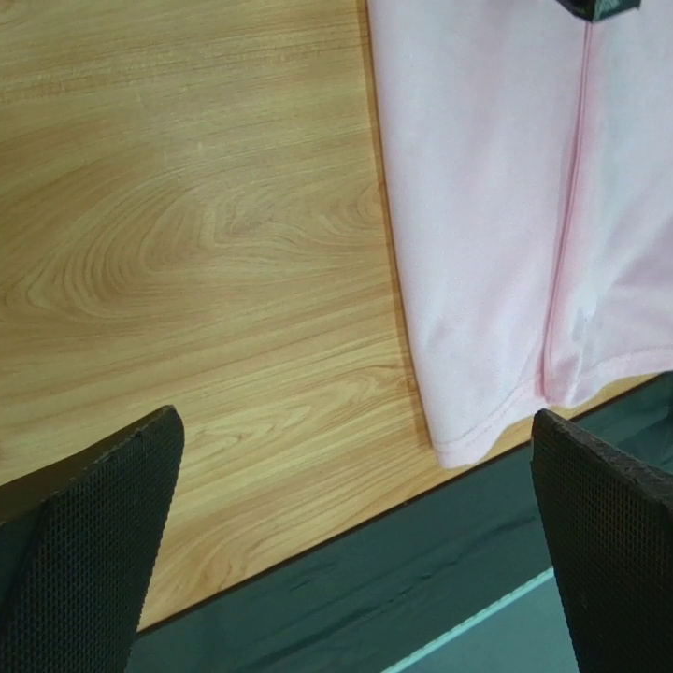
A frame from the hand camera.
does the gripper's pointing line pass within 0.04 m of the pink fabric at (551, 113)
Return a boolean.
false
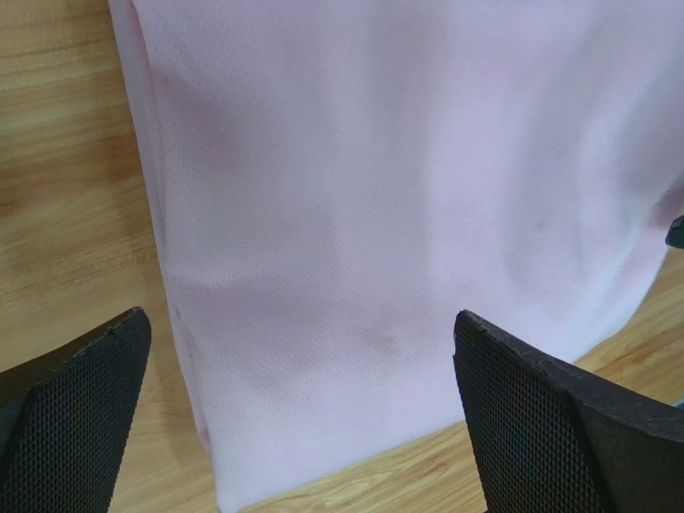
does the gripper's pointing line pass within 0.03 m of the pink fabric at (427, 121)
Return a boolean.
false
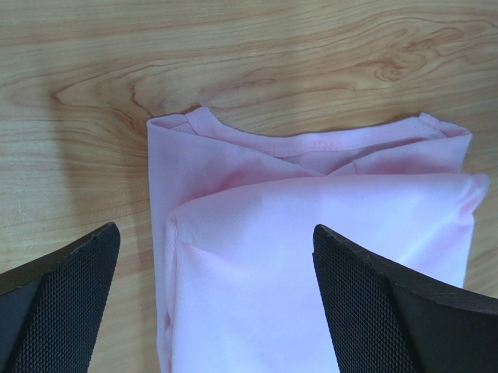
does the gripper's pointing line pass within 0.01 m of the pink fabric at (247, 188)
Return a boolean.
false
